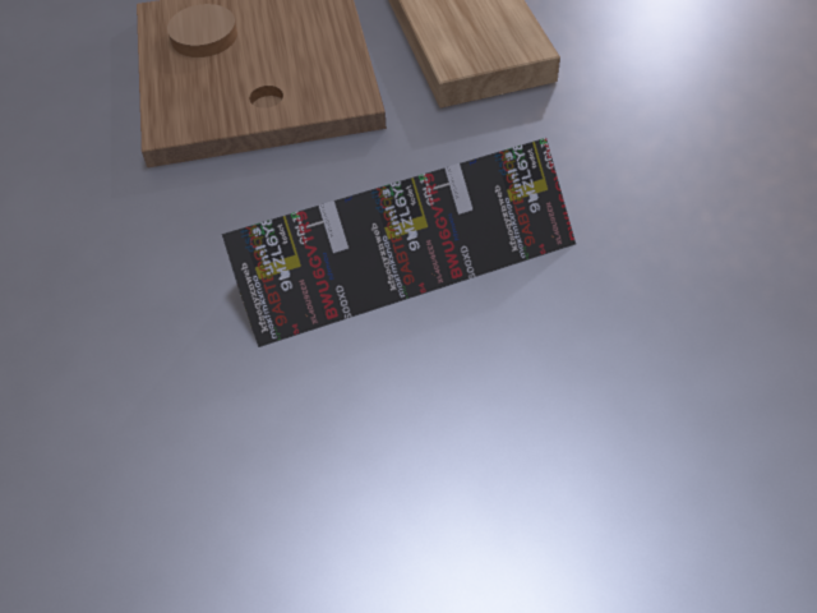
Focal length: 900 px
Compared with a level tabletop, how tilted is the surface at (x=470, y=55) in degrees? 0
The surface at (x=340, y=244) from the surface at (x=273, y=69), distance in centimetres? 14.0
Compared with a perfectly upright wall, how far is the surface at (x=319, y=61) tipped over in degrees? 90
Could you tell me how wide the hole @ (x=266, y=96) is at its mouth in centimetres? 1.8
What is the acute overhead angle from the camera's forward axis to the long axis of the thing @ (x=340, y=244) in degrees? 72
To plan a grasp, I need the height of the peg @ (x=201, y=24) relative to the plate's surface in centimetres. 0.8
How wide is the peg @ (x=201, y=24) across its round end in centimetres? 3.7
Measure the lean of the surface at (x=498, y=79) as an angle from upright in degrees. 0
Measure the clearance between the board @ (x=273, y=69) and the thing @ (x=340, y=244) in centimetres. 7.0
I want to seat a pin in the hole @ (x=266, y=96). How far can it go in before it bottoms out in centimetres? 0.7
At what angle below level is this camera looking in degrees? 53
